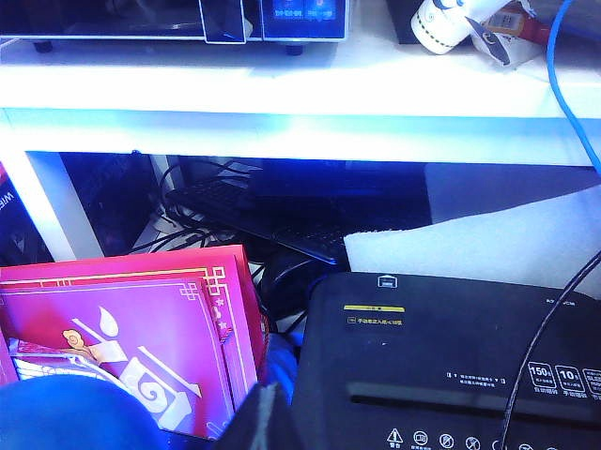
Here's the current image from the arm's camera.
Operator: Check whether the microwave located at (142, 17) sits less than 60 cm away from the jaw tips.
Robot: yes
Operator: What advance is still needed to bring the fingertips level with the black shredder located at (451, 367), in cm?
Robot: 21.6 cm
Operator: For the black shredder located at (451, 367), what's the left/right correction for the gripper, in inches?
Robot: 5.6 in right
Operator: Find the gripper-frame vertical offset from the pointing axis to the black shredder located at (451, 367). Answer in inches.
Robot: 9.7 in down
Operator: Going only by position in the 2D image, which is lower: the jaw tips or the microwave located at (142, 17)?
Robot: the jaw tips
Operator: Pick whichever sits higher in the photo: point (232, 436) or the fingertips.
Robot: the fingertips
